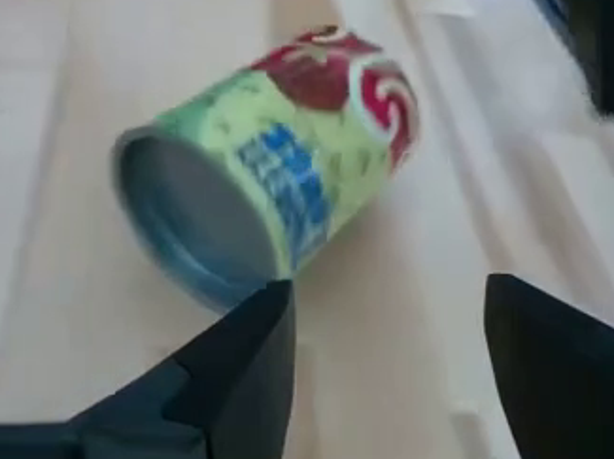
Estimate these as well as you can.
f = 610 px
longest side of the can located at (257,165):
10.0 cm
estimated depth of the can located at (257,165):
15.5 cm
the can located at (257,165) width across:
5.5 cm
